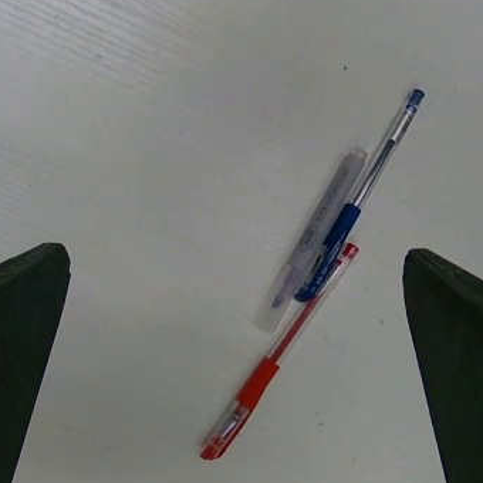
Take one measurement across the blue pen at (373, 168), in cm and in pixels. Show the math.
Physical size ~ 14.7 cm
Edge pixels: (303, 301), (416, 90)
Size in the image = sqrt((416 - 303)**2 + (301 - 90)**2) = 239 px
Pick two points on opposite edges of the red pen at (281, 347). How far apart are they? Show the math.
Physical size ~ 14.8 cm
Edge pixels: (207, 459), (350, 244)
Size in the image = sqrt((350 - 207)**2 + (459 - 244)**2) = 258 px
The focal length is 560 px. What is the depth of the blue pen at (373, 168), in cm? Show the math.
Distance = focal length * physical size / size in the image = 560 * 14.7 / 239 = 34.4 cm
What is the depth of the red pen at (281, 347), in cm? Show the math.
Distance = focal length * physical size / size in the image = 560 * 14.8 / 258 = 32.1 cm
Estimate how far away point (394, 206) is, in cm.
34.6
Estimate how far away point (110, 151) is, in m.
0.287
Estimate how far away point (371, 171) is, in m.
0.338
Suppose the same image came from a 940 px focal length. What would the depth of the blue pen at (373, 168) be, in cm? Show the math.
Distance = focal length * physical size / size in the image = 940 * 14.7 / 239 = 57.8 cm
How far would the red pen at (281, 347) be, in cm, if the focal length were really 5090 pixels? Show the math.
Distance = focal length * physical size / size in the image = 5090 * 14.8 / 258 = 292.0 cm
